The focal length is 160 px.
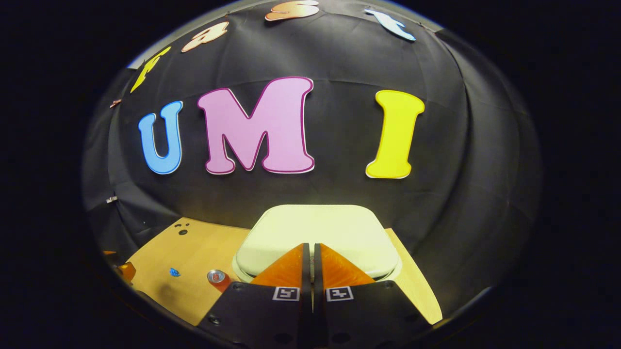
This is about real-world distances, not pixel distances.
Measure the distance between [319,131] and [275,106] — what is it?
0.136 m

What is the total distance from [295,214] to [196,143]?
411 mm

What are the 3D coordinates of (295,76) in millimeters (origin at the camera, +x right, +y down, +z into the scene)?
(-36, -295, 311)

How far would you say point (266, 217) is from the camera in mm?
253

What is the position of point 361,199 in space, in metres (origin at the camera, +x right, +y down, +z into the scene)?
(0.164, 0.072, 0.477)

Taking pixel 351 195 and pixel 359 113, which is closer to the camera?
pixel 359 113

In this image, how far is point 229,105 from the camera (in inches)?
13.42

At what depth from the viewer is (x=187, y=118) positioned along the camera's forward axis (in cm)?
34.5

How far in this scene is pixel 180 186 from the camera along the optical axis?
1.569 ft

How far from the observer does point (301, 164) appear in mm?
422

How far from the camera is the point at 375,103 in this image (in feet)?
1.092

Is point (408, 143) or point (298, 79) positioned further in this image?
point (408, 143)

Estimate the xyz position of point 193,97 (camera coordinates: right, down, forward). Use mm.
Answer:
(-365, -294, 316)

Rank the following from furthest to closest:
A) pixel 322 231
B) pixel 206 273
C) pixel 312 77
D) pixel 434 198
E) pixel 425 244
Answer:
pixel 425 244
pixel 434 198
pixel 206 273
pixel 312 77
pixel 322 231

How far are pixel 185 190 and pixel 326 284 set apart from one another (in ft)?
2.195

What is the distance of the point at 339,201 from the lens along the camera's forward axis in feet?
1.583

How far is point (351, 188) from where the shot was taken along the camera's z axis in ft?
1.498

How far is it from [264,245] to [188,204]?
0.637m

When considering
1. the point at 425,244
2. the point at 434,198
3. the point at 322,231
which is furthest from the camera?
the point at 425,244

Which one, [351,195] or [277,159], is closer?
[277,159]

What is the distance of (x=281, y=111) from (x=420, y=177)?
48.5 centimetres

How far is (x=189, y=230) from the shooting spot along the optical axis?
22.65 inches

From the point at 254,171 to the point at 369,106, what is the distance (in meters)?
0.379
